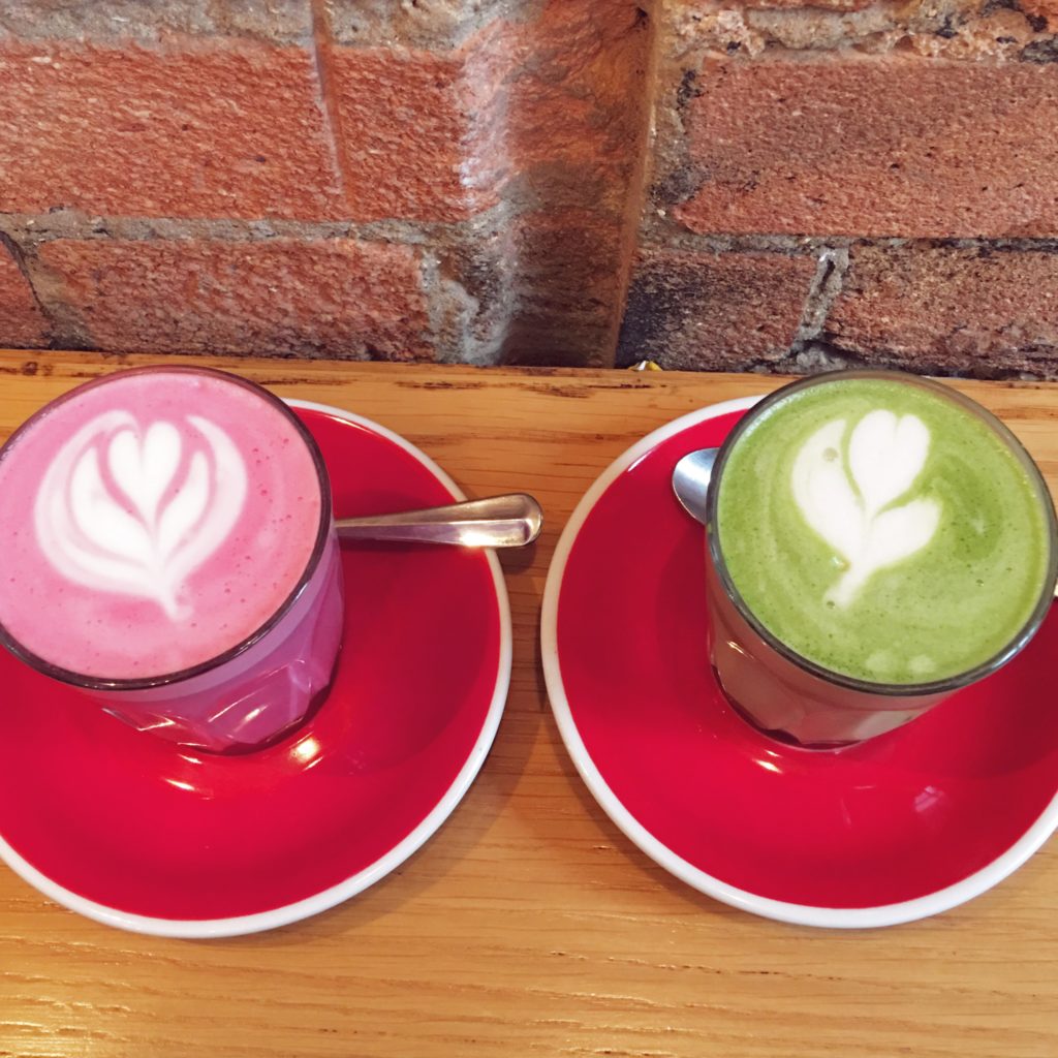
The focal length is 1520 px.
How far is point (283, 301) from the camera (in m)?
0.46
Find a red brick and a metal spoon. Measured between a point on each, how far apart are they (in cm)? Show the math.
Red brick: at (246, 297), depth ~ 45.4 cm
Metal spoon: at (455, 524), depth ~ 42.1 cm
Difference across the image ~ 9.3 cm
Depth difference = 45.4 - 42.1 = 3.3 cm
Straight-line distance = sqrt(difference across the image**2 + depth difference**2) = sqrt(9.3**2 + 3.3**2) = 9.9 cm
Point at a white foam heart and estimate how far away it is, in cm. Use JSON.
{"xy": [157, 497], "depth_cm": 38.0}
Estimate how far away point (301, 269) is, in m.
0.44
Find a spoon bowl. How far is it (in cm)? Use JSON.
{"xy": [694, 481], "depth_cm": 43.0}
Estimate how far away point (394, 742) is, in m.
0.40
